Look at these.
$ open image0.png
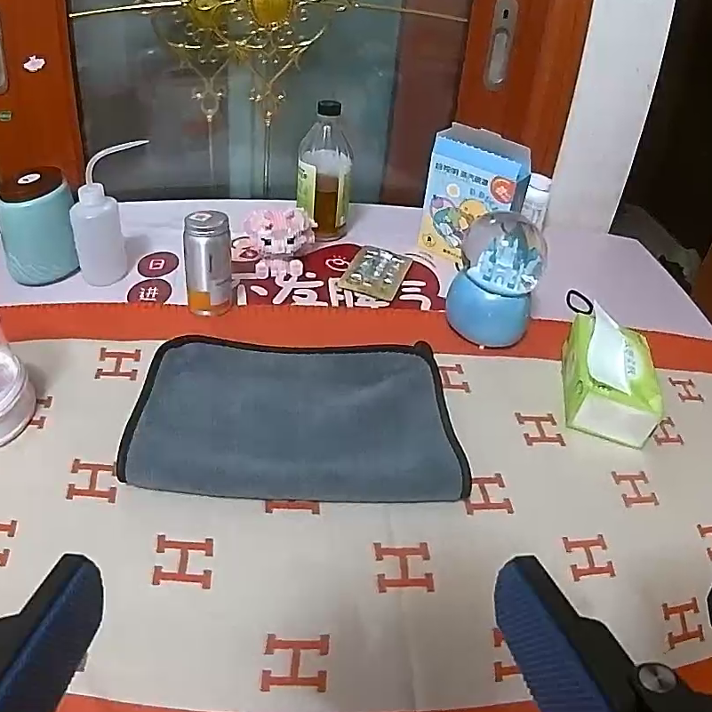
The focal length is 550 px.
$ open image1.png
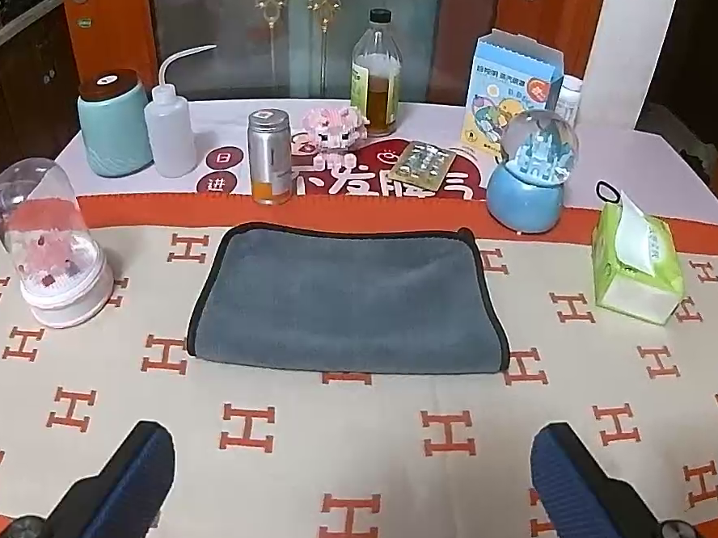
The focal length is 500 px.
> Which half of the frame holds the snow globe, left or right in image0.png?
Right.
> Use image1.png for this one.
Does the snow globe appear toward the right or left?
Right.
